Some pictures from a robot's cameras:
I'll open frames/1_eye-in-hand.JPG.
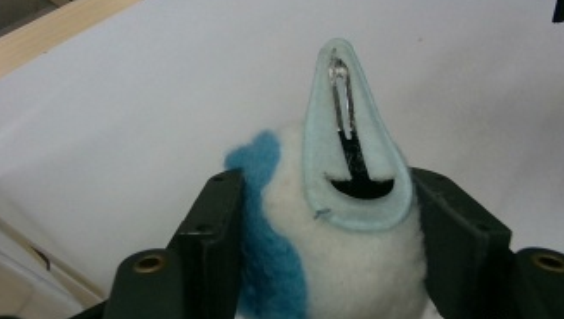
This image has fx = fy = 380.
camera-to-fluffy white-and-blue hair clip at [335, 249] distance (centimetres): 7
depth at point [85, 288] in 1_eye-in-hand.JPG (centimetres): 24
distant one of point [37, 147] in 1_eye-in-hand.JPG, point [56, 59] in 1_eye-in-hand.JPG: point [56, 59] in 1_eye-in-hand.JPG
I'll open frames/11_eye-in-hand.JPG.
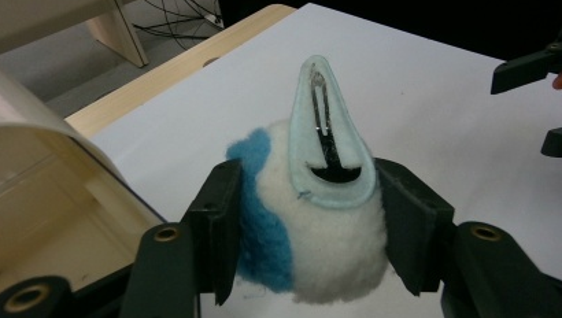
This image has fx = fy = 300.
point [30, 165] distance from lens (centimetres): 24
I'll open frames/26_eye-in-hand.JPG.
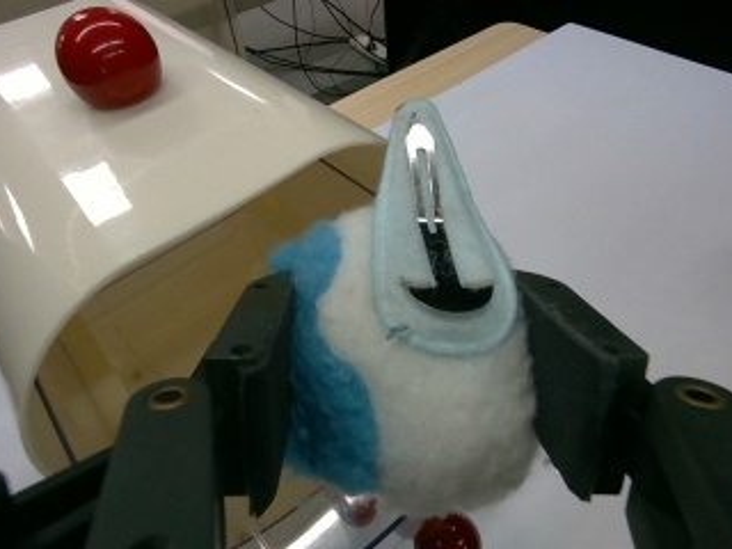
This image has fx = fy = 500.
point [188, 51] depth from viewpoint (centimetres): 16
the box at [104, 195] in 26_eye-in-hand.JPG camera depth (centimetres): 11
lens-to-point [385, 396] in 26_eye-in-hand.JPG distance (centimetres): 8
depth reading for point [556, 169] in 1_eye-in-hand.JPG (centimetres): 28
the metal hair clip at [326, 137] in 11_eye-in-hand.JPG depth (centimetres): 9
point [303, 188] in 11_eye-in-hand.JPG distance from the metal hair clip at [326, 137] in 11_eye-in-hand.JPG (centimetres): 2
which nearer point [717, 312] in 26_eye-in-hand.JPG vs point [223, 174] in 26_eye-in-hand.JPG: point [223, 174] in 26_eye-in-hand.JPG
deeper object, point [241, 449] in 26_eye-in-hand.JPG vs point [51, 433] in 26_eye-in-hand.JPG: point [51, 433] in 26_eye-in-hand.JPG
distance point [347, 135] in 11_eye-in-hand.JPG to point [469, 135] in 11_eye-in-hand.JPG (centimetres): 35
